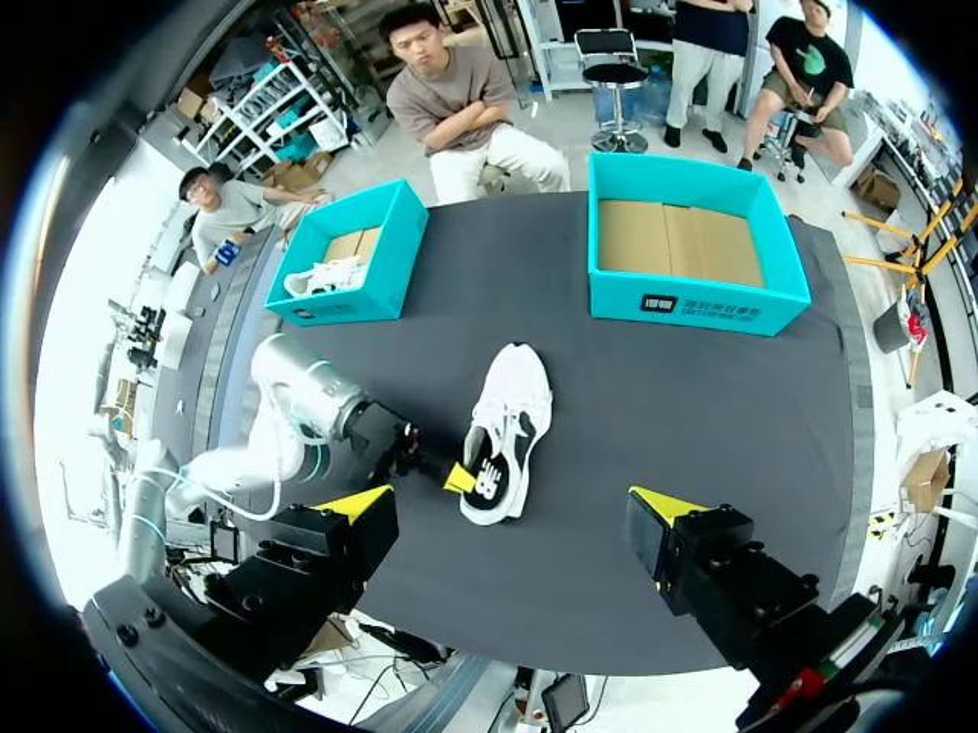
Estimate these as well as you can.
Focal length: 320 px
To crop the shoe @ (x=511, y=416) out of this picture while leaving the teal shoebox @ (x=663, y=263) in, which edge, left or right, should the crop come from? left
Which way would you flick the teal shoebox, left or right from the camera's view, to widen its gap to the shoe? right
